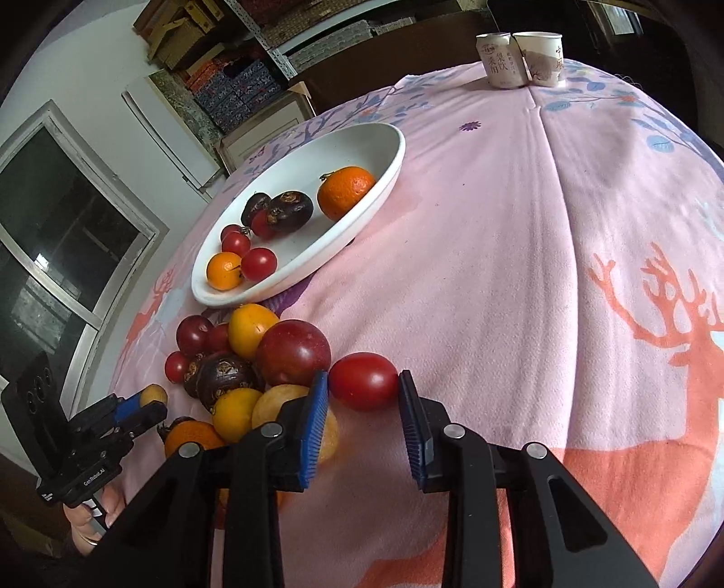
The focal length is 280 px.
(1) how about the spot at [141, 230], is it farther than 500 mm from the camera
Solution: Yes.
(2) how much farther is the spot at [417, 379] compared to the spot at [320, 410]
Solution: The spot at [417, 379] is more remote from the camera than the spot at [320, 410] by 29 mm.
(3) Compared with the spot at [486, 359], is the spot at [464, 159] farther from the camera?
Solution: Yes.
